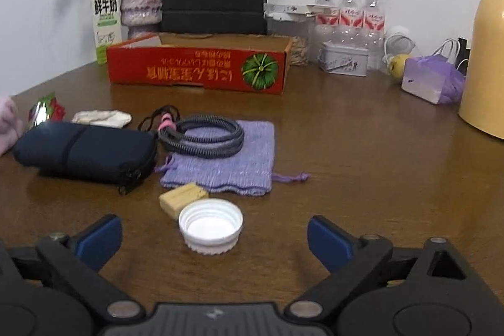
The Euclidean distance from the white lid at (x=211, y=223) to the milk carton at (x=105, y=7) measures 71 cm.
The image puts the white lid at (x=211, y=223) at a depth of 20 cm.
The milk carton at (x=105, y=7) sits 71 cm from the camera.
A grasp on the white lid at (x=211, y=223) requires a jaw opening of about 4 cm.
